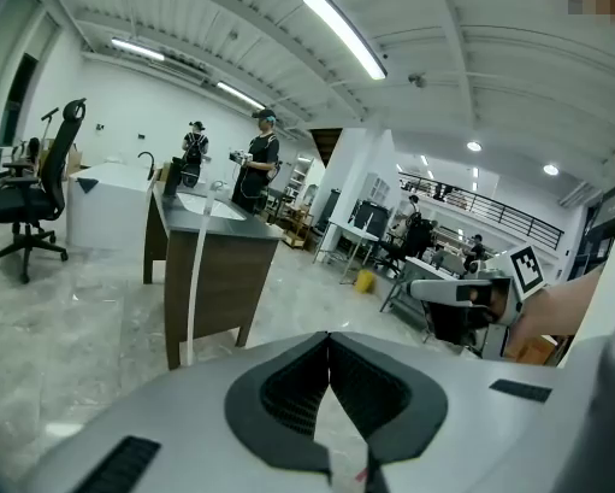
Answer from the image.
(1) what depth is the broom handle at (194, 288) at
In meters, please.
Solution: 0.532m
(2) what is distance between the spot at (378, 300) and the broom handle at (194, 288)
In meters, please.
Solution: 2.316m
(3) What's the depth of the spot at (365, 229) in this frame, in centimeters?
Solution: 266.5cm
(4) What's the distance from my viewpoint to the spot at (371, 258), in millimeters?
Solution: 2805mm
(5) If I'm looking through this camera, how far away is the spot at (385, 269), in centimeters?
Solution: 301.6cm
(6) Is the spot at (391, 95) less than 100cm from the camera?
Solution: No
